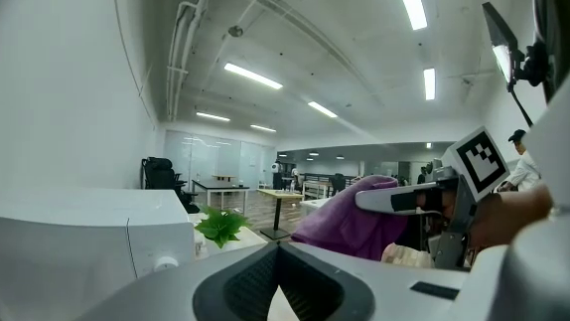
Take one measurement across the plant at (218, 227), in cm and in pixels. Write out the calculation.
True size ≈ 11.9 cm
Edge pixels: (210, 240), (230, 210)
Apparent size = sqrt((230 - 210)^2 + (240 - 210)^2) = 36 px
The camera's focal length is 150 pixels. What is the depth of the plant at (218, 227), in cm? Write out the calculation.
Distance from the camera = focal length * true size / apparent size = 150 * 11.9 / 36 = 49.6 cm
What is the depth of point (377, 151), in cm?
444.5
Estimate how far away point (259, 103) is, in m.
5.271
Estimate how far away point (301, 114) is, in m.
5.678
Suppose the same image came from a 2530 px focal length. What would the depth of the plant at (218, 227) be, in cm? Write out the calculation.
Distance from the camera = focal length * true size / apparent size = 2530 * 11.9 / 36 = 836.3 cm
